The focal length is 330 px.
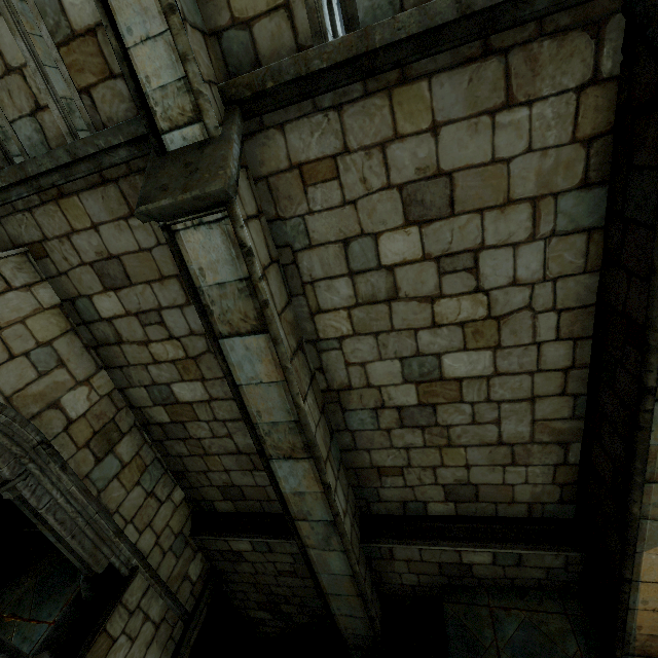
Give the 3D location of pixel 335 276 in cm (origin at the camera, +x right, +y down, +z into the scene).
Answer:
(7, -57, 354)

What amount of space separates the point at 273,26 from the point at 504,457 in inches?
205

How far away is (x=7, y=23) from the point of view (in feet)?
9.93

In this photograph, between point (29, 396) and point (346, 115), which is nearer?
point (346, 115)

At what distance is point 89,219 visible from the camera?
3.77m

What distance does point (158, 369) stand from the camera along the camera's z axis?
15.4 feet

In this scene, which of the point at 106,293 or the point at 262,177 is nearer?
the point at 262,177

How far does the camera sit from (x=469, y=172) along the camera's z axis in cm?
287

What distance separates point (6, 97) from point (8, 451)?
3.83 meters

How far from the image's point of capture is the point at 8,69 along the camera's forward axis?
3.22m

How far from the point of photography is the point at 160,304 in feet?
13.6

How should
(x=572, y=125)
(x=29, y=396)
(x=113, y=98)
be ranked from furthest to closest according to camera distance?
(x=29, y=396) → (x=113, y=98) → (x=572, y=125)

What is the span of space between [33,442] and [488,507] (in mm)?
6005

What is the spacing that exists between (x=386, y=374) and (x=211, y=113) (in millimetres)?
3145

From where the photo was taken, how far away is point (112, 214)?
368cm

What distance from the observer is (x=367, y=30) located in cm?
246

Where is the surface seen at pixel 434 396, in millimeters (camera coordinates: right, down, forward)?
(1291, 825, 4031)

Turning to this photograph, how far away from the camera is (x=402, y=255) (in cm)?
331

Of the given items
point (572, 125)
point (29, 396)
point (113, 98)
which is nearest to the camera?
point (572, 125)

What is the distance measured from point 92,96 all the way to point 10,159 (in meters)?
1.40

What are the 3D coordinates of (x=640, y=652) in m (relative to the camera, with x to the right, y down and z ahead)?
(3.54, 3.68, 3.75)

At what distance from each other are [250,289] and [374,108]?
6.18 feet
